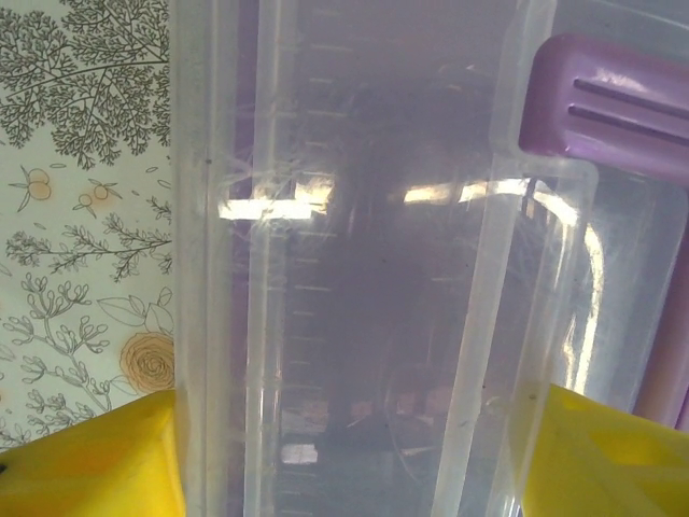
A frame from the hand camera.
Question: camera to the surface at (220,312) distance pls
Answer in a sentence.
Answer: The camera is separated from the surface at (220,312) by 17.1 cm.

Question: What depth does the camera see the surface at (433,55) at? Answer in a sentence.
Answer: In this image, the depth of the surface at (433,55) is roughly 15.4 cm.

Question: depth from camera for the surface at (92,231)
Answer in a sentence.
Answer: From the viewpoint of this photo, the surface at (92,231) is 20.6 cm away.

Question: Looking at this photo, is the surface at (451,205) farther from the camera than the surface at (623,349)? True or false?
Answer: false

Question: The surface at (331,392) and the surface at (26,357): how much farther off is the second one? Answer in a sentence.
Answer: From the camera, the surface at (26,357) is more distant than the surface at (331,392) by 4.9 cm.

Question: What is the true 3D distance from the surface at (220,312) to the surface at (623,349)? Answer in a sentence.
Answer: In the real scene, the surface at (220,312) and the surface at (623,349) are separated by 18.6 cm, point to point.

